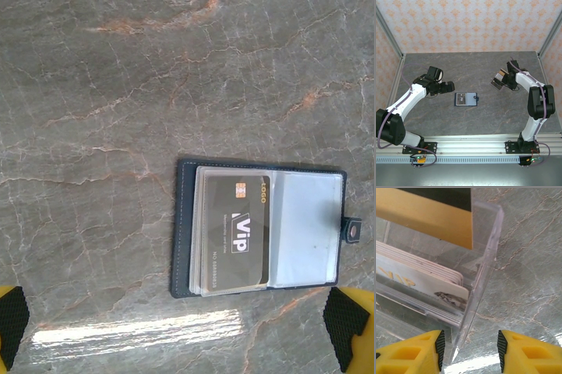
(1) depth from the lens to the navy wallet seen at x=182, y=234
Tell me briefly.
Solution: Around 225 mm.
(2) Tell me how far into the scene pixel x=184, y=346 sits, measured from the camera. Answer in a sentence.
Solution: It's about 237 mm away.
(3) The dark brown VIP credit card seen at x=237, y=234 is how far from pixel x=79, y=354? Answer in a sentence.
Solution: They're about 142 mm apart.
